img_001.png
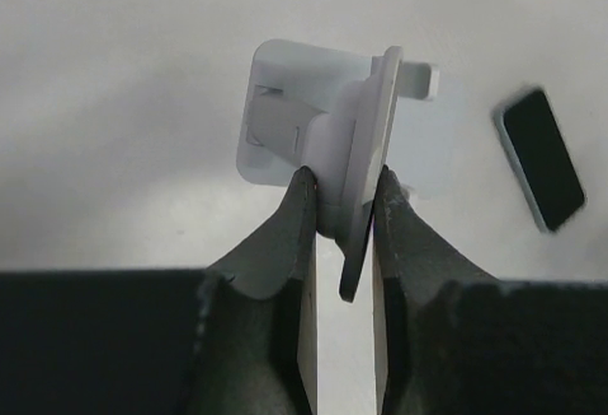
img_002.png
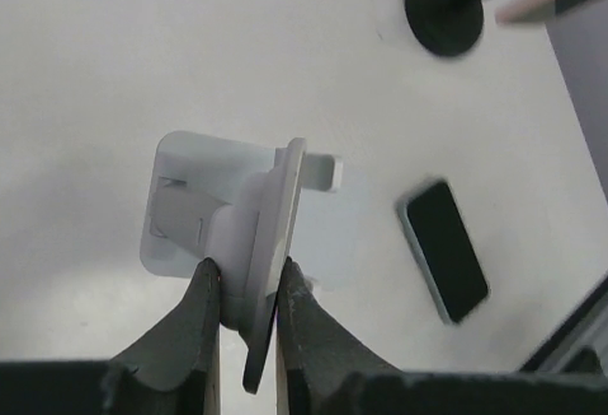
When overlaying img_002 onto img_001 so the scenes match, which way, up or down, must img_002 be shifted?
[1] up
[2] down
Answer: 1
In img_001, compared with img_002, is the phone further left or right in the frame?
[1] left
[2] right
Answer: 2
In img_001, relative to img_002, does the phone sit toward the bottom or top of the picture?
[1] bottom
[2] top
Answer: 2
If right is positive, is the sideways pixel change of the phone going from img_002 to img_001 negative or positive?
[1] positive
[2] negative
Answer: 1
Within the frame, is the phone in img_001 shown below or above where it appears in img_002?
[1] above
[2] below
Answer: 1
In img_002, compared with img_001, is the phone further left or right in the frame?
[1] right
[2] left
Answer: 2
